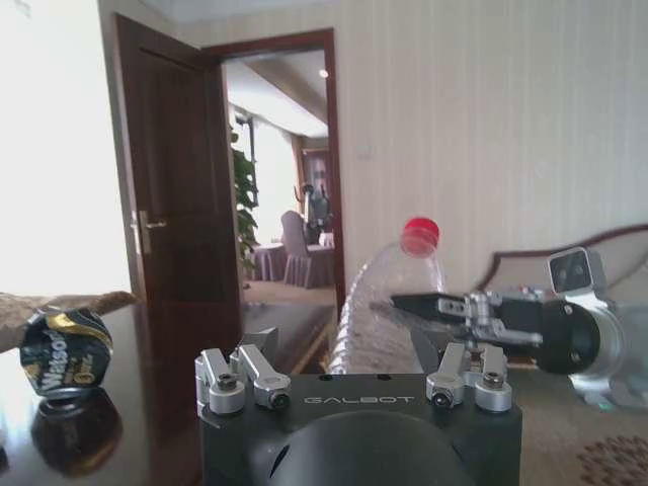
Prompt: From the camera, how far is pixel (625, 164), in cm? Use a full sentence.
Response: Seen from the camera, pixel (625, 164) lies at a depth of 224.0 cm.

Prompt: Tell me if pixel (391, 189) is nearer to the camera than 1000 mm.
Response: no

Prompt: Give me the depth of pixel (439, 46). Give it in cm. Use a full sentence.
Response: Looking through the camera, pixel (439, 46) is about 238.3 cm away.

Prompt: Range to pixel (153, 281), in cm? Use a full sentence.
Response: Pixel (153, 281) lies at roughly 226.1 cm from the camera.

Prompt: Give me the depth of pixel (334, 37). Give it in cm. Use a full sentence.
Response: The z-distance from the camera to pixel (334, 37) is 253.1 cm.

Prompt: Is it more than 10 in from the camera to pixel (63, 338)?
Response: yes

